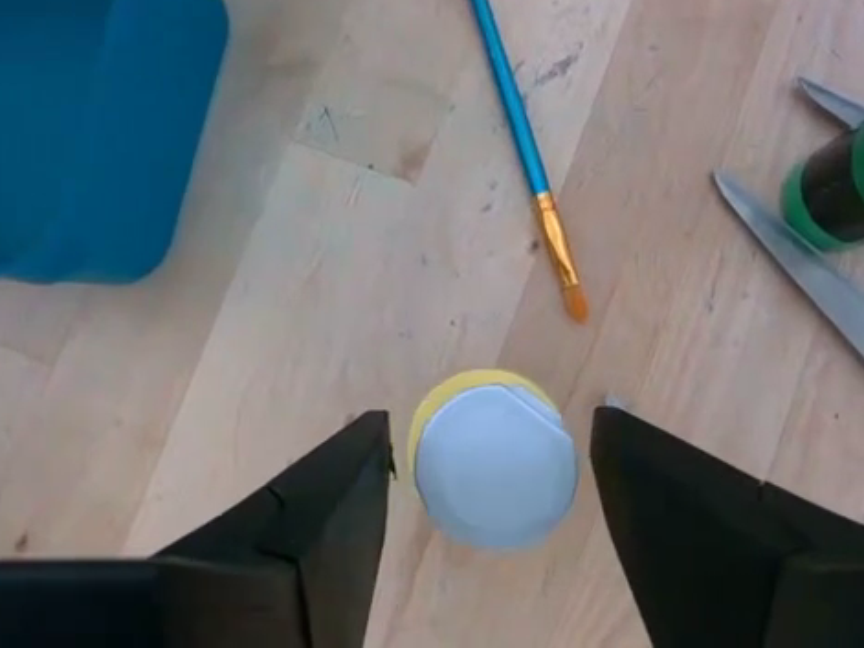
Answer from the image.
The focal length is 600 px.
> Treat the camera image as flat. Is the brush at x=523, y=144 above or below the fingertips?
above
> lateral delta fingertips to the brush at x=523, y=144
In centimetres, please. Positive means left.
-2.0
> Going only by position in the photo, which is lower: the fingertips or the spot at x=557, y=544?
the spot at x=557, y=544
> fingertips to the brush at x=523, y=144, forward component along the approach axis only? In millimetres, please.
108
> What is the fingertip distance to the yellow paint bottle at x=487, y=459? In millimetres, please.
15
